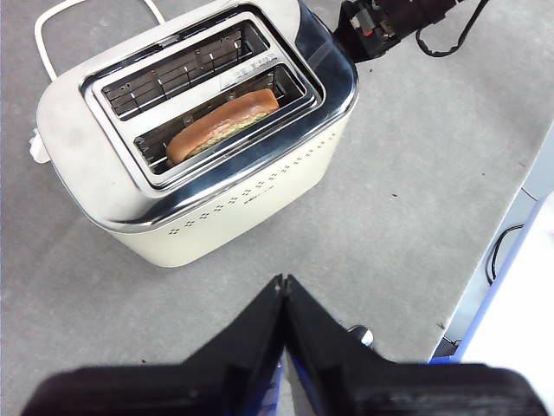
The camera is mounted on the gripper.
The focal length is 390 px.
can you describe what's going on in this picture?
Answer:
a cream toaster with a shiny metal top sits on a grey speckled surface, with a piece of bread in one of its two slots. a dark gripper pokes in from the bottom edge, and another dark mechanical-looking thing with a cable is at the top right, by the end of the toaster. there's also a white and blue object along the right side.
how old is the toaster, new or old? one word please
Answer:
unknown
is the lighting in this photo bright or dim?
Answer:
fairly bright
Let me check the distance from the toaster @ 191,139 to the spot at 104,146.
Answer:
67 mm
